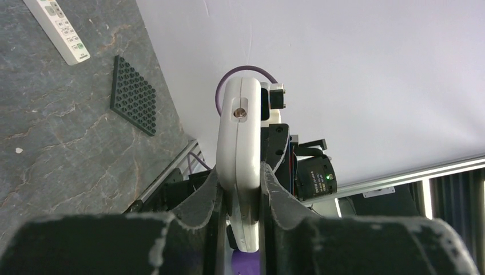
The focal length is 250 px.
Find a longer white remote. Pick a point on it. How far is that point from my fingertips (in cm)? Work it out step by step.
Where the fingertips would meet: at (242, 170), depth ≈ 14.9 cm
Longer white remote: at (46, 19), depth ≈ 33.5 cm
Forward = object depth - fingertip depth = 33.5 - 14.9 = 18.6 cm
Right of the fingertips ≈ -27.3 cm
Down from the fingertips ≈ -18.1 cm
Straight-line distance = √(forward² + right² + down²) = √(18.6² + (-27.3)² + (-18.1)²) = 37.7 cm
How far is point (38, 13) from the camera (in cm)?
33.2
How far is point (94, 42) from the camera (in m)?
0.44
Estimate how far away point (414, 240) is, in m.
0.03
